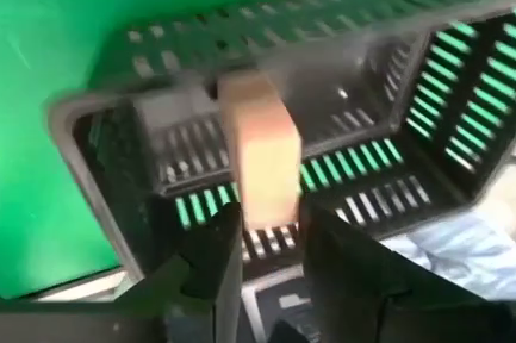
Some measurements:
The distance between the lens and the cream block located at 258,150 is 9 cm.
